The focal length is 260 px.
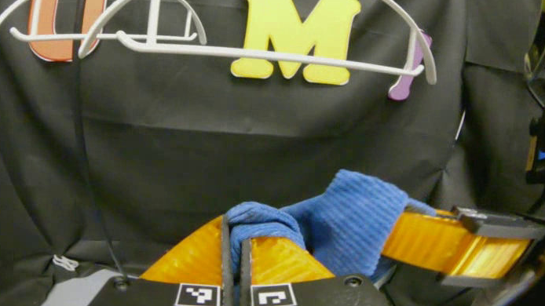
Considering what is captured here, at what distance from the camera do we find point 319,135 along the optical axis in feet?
2.30

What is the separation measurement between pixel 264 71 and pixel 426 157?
66.6cm

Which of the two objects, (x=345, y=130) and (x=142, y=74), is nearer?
(x=142, y=74)

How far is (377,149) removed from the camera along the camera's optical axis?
769mm

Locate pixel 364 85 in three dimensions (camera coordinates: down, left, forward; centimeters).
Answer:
(-20.8, -27.0, 66.2)

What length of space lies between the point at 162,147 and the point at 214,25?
37.9 cm

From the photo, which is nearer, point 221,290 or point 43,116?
point 221,290

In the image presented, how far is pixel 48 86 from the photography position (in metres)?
0.44

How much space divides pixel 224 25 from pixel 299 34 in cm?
18.8

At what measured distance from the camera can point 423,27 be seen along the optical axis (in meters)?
0.57

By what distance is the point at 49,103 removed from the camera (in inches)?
18.38

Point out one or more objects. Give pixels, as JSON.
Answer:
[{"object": "blue knitted garment", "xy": [358, 213]}, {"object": "bare white plastic hangers", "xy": [239, 9]}]

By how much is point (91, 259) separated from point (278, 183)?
33.28 inches

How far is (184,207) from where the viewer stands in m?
0.73

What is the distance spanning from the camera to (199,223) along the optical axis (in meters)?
0.78

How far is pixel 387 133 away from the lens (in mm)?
742

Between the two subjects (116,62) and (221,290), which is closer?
(221,290)

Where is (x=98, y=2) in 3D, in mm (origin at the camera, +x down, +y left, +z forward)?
(-392, 413, 386)
